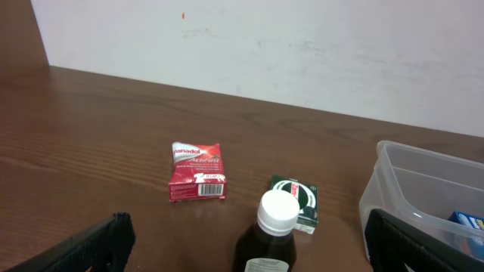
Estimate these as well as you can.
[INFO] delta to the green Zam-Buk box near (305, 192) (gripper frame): right 79 mm, down 131 mm, forward 182 mm
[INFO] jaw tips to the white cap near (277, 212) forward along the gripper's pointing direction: 62 mm
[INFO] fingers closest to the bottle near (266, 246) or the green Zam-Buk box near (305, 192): the bottle
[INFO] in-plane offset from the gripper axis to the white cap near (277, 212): right 25 mm, down 53 mm
